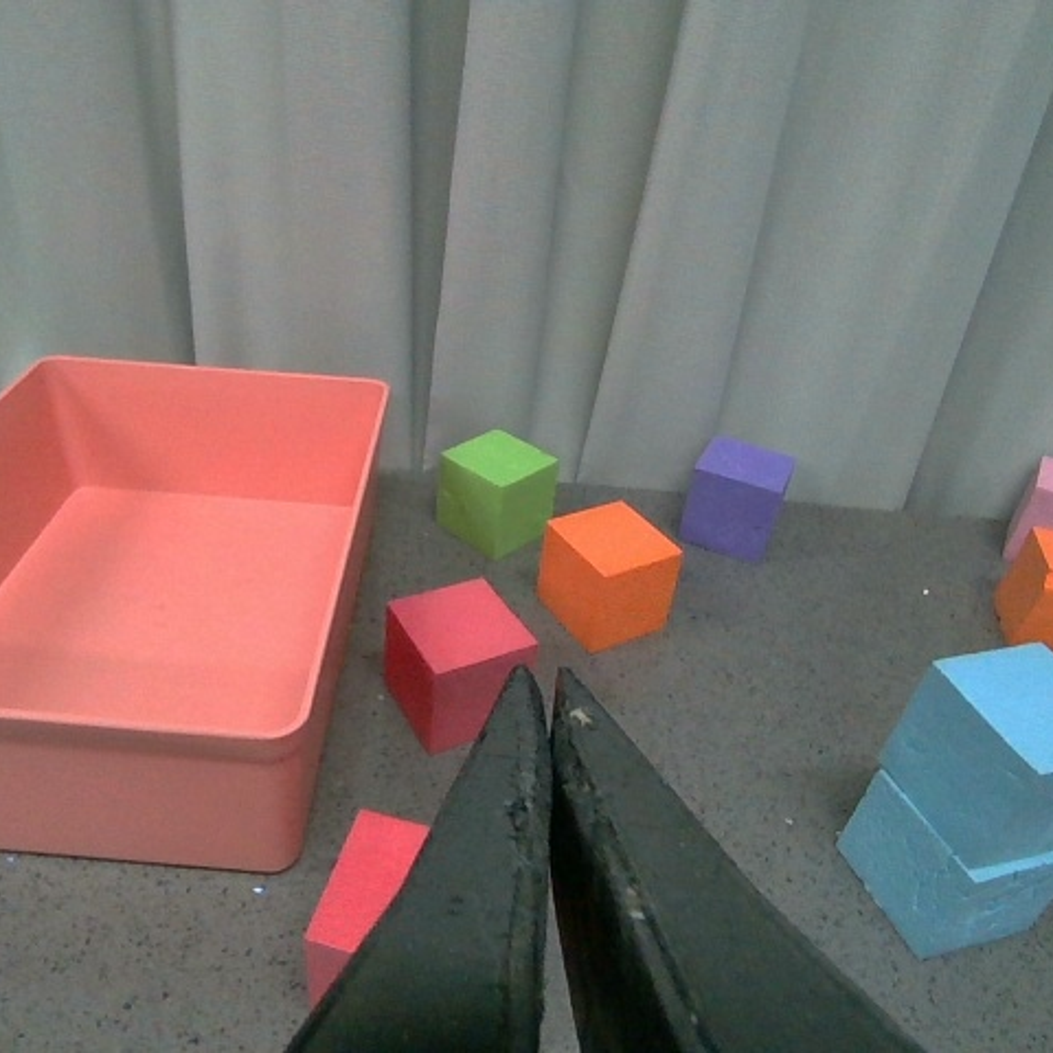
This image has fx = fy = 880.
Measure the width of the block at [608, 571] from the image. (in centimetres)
It's about 9.5cm across.
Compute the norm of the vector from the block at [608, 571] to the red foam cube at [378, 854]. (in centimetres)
22.9cm
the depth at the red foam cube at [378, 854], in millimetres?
It's about 336mm away.
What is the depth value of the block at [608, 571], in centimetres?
Somewhere near 50.3cm.
